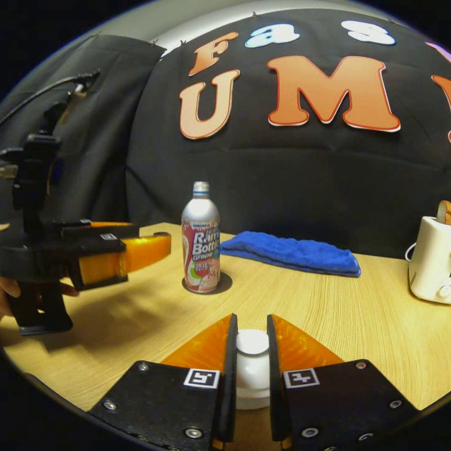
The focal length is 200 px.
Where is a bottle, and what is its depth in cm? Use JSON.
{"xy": [199, 215], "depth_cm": 29.1}
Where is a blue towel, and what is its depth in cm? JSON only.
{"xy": [307, 255], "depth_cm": 44.6}
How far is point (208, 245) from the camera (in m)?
0.31
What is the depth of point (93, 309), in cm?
22.2
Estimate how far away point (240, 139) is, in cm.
58.0
